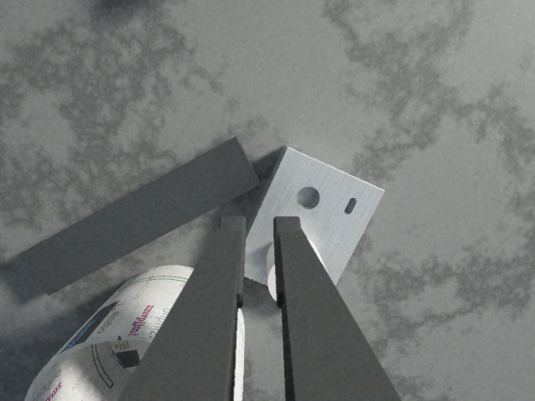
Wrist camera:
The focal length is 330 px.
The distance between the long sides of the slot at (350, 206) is 0.4 cm.
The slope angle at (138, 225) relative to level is 0°.
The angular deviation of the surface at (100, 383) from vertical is 2°.
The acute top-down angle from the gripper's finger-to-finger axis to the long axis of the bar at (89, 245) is 28°.
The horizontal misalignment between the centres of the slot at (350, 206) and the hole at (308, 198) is 2.5 cm.
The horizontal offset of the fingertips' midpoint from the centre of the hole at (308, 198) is 2.8 cm.
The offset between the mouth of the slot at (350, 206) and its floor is 0.7 cm.
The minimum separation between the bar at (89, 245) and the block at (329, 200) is 0.5 cm.
